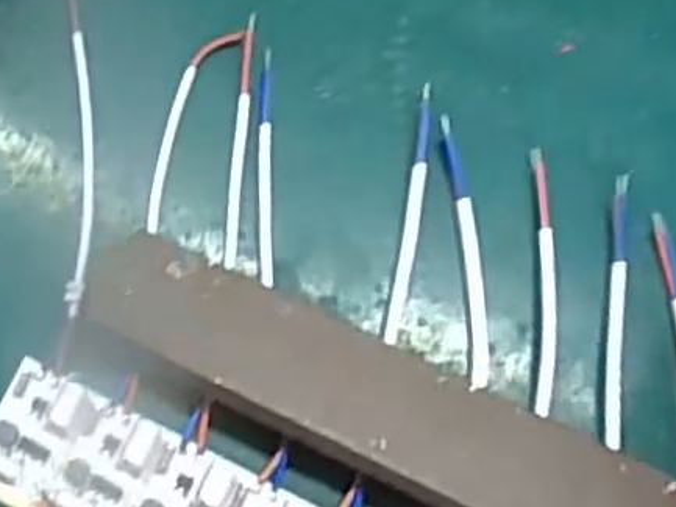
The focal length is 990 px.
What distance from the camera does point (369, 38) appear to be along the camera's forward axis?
35.1 cm

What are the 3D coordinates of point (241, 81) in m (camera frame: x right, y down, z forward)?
(-0.033, -0.058, 0.331)

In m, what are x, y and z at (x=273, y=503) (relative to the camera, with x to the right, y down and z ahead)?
(-0.021, 0.073, 0.300)

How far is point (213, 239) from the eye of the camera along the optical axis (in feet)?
1.033

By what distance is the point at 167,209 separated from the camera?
0.313 meters

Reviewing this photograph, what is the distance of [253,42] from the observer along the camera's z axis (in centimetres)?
33.6

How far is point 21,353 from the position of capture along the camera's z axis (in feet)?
0.963

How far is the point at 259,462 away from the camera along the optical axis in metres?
0.302

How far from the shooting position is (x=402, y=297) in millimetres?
328

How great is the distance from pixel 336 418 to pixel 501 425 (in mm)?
47

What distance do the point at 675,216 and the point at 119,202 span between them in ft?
0.585

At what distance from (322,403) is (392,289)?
0.054 metres

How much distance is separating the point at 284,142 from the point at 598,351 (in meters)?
0.115

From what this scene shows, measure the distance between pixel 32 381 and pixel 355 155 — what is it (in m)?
0.128

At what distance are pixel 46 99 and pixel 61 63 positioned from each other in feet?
0.045

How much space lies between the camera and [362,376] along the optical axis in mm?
296

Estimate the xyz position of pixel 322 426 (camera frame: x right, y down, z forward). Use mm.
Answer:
(-6, 48, 286)

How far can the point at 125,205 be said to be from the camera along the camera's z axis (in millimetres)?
310
